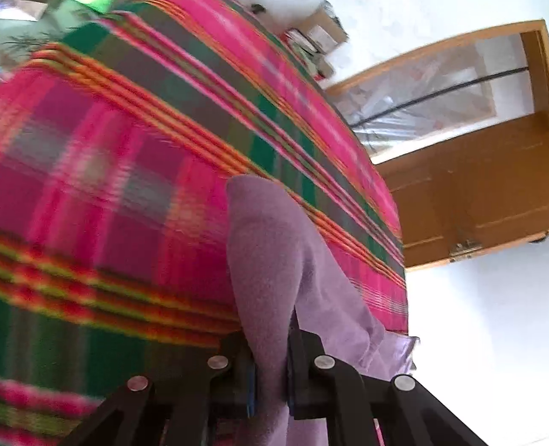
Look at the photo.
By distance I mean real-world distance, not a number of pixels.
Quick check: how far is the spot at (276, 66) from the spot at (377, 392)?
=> About 40.6 centimetres.
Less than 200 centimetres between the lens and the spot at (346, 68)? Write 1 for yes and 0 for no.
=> 1
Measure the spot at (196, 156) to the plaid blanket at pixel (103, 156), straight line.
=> About 7.2 centimetres.
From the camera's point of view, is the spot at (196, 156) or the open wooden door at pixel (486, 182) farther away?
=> The open wooden door at pixel (486, 182).
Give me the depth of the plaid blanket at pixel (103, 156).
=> About 12.4 centimetres.
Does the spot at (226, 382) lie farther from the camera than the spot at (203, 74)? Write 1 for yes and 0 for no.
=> 0
